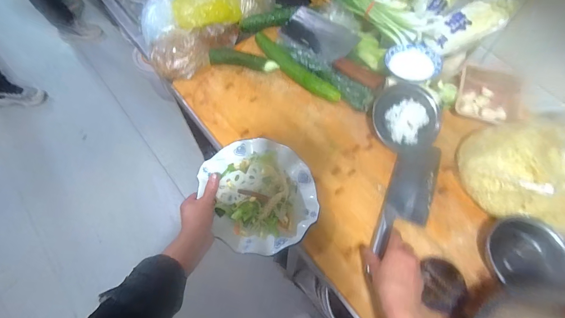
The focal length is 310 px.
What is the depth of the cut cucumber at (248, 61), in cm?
74.1
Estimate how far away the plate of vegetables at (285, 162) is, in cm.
56.5
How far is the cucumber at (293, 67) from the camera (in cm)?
73.0
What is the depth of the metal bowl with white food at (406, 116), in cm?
65.1
